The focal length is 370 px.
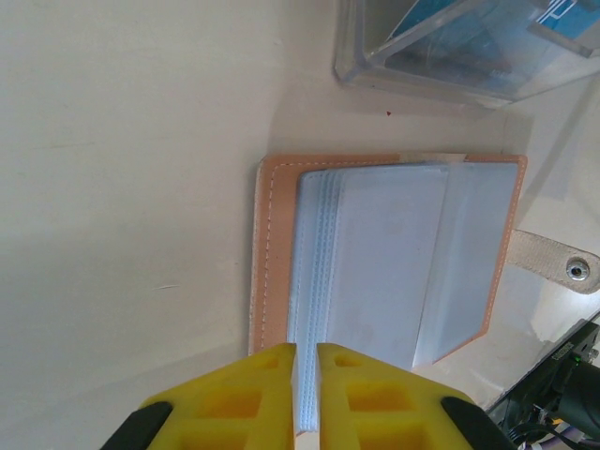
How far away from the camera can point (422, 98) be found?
5.35 inches

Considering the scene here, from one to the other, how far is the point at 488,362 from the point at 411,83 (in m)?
0.213

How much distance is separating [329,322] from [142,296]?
0.059 m

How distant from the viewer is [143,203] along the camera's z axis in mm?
86

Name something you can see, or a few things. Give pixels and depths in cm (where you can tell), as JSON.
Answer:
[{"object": "tan card holder", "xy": [272, 244], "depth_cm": 10.5}, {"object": "clear plastic box", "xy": [376, 71]}]

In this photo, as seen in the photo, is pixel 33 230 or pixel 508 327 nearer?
pixel 33 230

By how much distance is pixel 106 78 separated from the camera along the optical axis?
7.5 centimetres

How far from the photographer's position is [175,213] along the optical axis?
9.1 centimetres

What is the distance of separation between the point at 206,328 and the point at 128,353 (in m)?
0.021

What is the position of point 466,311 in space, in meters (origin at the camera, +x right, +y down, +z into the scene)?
(0.083, 0.044, 0.184)

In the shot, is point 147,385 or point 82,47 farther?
point 147,385

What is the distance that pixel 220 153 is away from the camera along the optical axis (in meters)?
0.094

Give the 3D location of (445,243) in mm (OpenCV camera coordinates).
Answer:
(61, 8, 153)

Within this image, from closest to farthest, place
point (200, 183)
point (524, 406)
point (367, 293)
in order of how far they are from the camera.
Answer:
1. point (200, 183)
2. point (367, 293)
3. point (524, 406)

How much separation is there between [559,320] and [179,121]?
15.07 inches

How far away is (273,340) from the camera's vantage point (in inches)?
4.50

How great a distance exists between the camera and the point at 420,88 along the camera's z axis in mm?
132

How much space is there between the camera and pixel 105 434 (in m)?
0.095
